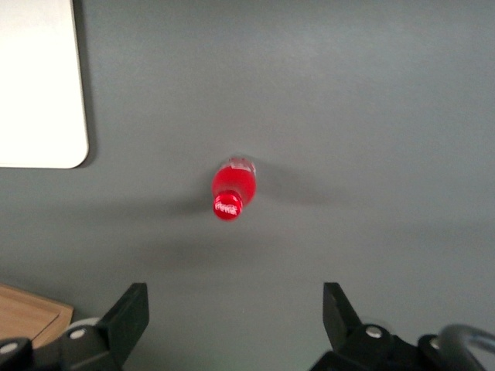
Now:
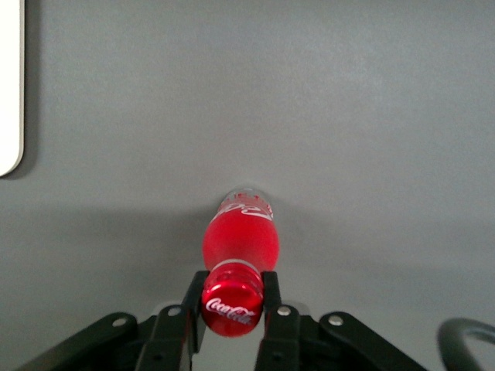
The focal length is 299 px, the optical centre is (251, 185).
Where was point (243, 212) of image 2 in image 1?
[232, 168]
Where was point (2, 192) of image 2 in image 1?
[78, 177]
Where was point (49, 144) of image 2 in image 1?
[103, 141]
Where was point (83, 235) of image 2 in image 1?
[134, 199]
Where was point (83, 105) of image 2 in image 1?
[123, 112]
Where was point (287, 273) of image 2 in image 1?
[272, 211]
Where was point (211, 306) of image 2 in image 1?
[217, 208]
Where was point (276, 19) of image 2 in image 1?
[245, 38]
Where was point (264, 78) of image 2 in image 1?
[241, 80]
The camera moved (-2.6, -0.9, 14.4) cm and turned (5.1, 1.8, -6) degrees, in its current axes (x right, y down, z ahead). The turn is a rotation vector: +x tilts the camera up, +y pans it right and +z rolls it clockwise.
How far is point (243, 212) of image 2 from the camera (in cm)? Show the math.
In image 1: (232, 168)
Lens distortion: small
Without the rotation = (232, 168) rotated by (-5.1, -1.8, 6) degrees = (223, 192)
Disparity in x = 223 - 243 = -20 px
Pixels from centre = 223 - 251 = -28 px
Depth = (focal length * move right - pixels from centre * move ahead) / disparity = (299 * (-2.6) - (-28) * 14.4) / (-20) = (-777.4 - (-403.2)) / (-20) = -374.2 / (-20) = 18.7 cm
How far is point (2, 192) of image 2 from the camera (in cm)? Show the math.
In image 1: (78, 177)
Lens distortion: small
Without the rotation = (78, 177) rotated by (-5.1, -1.8, 6) degrees = (66, 185)
Disparity in x = 66 - 2 = 64 px
Pixels from centre = 66 - 251 = -185 px
Depth = (focal length * move right - pixels from centre * move ahead) / disparity = (299 * (-2.6) - (-185) * 14.4) / 64 = (-777.4 - (-2664)) / 64 = 1886.6 / 64 = 29.5 cm
